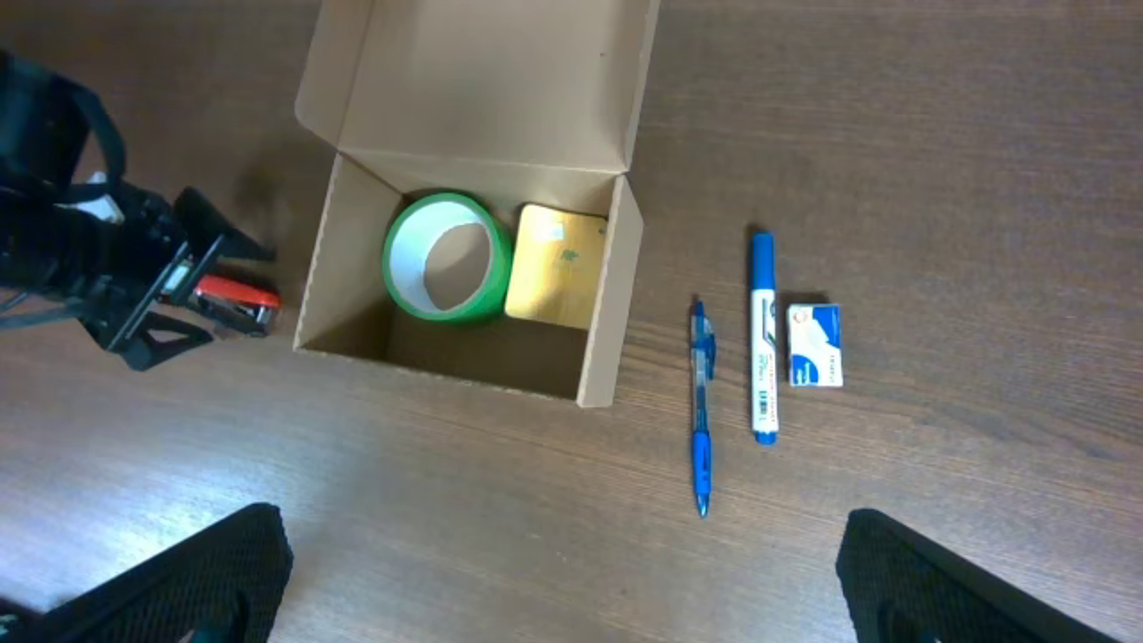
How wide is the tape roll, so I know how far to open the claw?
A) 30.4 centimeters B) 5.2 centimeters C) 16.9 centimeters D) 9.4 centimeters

D) 9.4 centimeters

